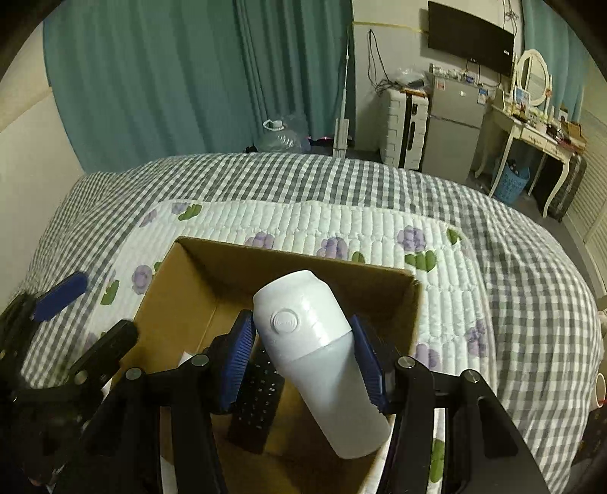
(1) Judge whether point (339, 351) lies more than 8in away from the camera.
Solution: no
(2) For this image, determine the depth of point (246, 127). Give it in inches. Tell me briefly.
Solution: Point (246, 127) has a depth from the camera of 71.7in.
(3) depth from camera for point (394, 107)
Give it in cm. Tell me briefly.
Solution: From where the picture was taken, point (394, 107) is about 119.3cm away.
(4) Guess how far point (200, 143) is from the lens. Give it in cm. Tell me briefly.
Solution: From the viewpoint of this photo, point (200, 143) is 131.2cm away.
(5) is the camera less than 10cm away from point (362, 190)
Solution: no
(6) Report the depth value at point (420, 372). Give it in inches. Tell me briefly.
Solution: Point (420, 372) lies at roughly 2.7in from the camera.
